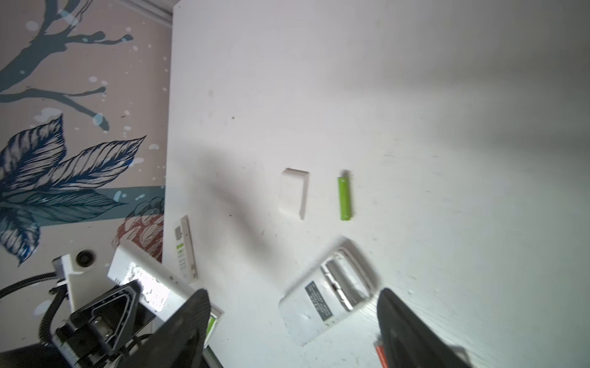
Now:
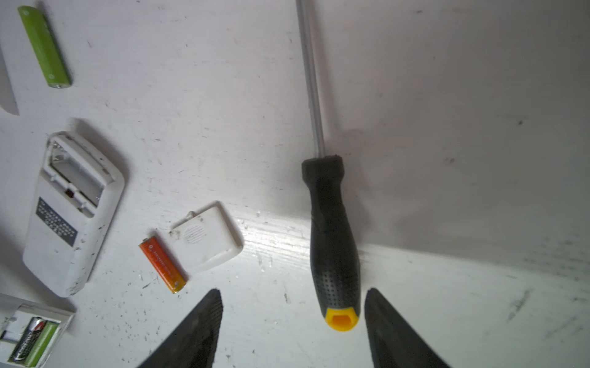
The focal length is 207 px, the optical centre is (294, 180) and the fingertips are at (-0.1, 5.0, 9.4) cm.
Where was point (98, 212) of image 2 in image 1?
[352, 311]
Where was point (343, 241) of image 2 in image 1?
out of view
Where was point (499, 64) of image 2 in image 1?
out of view
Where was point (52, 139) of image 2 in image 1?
[335, 252]
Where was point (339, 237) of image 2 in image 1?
out of view
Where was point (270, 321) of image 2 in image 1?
out of view
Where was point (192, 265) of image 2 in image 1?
out of view
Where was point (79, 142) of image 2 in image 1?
[351, 259]
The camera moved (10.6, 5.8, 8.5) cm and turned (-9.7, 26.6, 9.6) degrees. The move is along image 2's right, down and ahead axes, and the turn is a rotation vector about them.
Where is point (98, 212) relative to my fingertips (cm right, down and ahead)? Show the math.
In image 1: (352, 311)
Lens distortion: small
Corrected for the turn = (352, 311) rotated by (9.7, -26.6, -9.6) degrees = (269, 260)
Parallax in x = 269 − 98 = 171 px
Pixels from centre = 269 − 294 = -25 px
Depth = (focal length × move right − pixels from centre × move ahead) ÷ parallax = (207 × 10.6 − (-25) × 8.5) ÷ 171 = (2194.2 − (-212.5)) ÷ 171 = 2406.7 ÷ 171 = 14.1 cm
Right of the camera = (x − centre x) × depth ÷ focal length = (98 − 294) × 14.1 ÷ 207 = -13.4 cm
Down from the camera = (y − centre y) × depth ÷ focal length = (212 − 180) × 14.1 ÷ 207 = 2.2 cm
Offset = (right, down, depth) − fingertips = (-13.4, 2.2, 14.1) − (-0.1, 5.0, 9.4) = (-13.3, -2.8, 4.7) cm
Between the fingers? no
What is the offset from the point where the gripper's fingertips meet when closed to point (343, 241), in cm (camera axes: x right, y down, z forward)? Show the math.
In image 1: out of view, so can't triangulate
Estimated depth ≈ 10.2 cm
Right of the camera ≈ 2.4 cm
Down from the camera ≈ 2.8 cm
Offset = (right, down, depth) − fingertips = (2.4, 2.8, 10.2) − (-0.1, 5.0, 9.4) = (2.5, -2.2, 0.8) cm
Between the fingers? no
